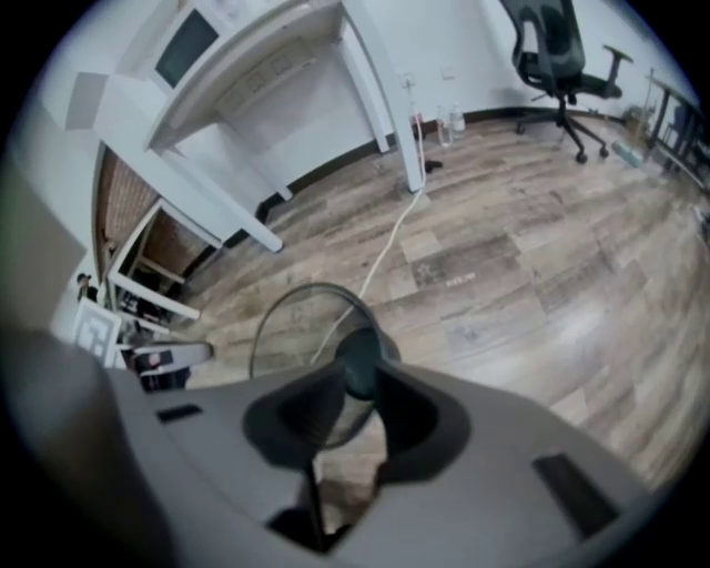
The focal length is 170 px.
Taking depth into account, the surface at (357, 282) and the surface at (442, 154) are 808 millimetres apart.
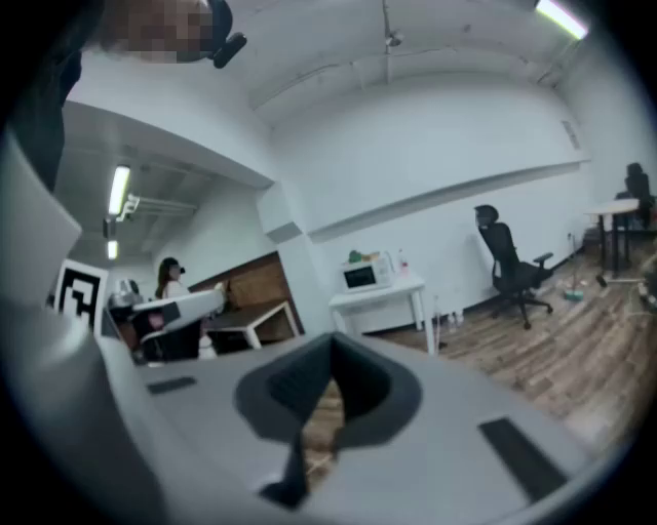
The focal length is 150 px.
Taking depth into account, the surface at (248, 220) and the surface at (414, 311) are 2479 millimetres apart.
